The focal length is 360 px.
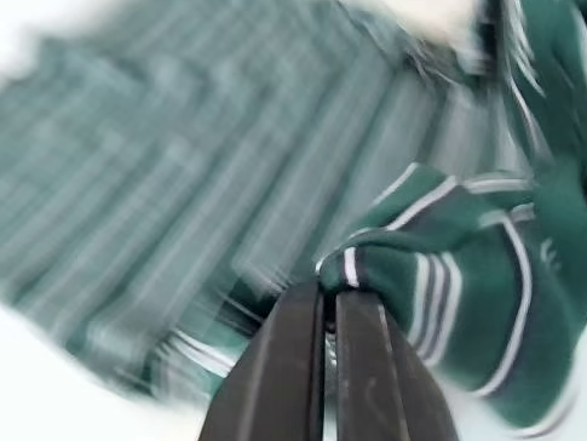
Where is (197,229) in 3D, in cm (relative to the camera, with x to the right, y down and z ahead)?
(-4.3, 0.4, 17.0)

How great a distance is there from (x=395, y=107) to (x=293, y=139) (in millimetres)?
62

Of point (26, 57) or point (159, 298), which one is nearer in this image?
point (159, 298)

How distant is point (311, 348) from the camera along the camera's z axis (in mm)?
64

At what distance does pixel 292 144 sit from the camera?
0.197 metres

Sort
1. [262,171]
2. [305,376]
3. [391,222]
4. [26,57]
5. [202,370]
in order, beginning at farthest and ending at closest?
[26,57]
[262,171]
[202,370]
[391,222]
[305,376]

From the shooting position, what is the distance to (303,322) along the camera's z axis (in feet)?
0.229

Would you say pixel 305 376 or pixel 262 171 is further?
pixel 262 171

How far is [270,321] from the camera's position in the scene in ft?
0.236

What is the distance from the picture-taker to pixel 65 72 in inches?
9.04

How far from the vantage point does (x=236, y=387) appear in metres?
0.060

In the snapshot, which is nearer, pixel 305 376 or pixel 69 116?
pixel 305 376

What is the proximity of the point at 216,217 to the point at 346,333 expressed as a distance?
0.119 meters

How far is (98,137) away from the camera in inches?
7.97

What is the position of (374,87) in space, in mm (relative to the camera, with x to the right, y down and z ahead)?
(47, -77, 217)

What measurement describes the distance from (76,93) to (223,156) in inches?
3.81

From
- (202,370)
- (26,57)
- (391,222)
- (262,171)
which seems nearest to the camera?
(391,222)

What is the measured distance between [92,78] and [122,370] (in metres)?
0.172

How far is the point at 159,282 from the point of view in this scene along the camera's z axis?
0.154m

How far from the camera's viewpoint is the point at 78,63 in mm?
234

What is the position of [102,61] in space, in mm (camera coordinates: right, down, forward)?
(-114, -94, 236)

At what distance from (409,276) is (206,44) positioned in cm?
21.9

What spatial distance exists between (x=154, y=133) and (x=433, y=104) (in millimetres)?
154
